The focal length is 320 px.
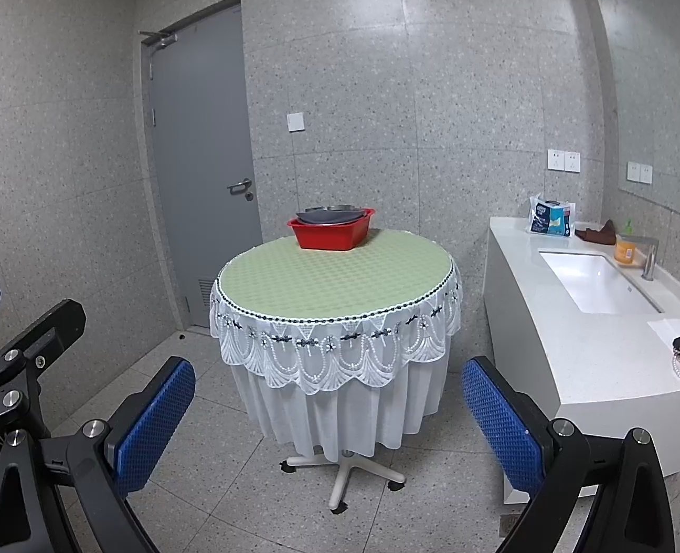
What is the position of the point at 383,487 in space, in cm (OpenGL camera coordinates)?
(18.3, -84.0, -109.0)

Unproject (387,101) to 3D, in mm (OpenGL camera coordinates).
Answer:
(217, 770, -1278)

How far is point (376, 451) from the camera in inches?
49.83

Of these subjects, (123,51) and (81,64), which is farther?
(123,51)

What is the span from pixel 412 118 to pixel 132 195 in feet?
5.92

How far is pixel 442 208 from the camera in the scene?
1.38 metres

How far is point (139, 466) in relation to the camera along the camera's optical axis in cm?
6.8

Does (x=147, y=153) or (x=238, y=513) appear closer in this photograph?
(x=238, y=513)

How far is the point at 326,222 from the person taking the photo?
2.831ft

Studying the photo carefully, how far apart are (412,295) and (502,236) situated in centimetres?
74.1

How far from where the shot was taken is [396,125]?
1.31 meters

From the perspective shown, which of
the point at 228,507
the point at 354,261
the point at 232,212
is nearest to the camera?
the point at 354,261

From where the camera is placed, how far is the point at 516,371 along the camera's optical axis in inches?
28.83

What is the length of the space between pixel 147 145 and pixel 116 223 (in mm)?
577

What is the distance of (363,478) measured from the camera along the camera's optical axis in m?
1.14

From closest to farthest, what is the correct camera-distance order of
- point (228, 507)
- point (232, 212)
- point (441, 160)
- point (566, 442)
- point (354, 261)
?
1. point (566, 442)
2. point (354, 261)
3. point (228, 507)
4. point (441, 160)
5. point (232, 212)

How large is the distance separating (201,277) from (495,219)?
1.83 meters

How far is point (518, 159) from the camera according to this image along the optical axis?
119.3 cm

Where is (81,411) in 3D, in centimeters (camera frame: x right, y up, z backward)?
(-159.1, -86.5, -141.1)

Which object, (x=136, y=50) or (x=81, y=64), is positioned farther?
(x=136, y=50)

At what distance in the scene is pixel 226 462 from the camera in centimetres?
121.7

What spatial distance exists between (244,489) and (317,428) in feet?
2.40

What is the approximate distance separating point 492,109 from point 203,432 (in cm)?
200.8
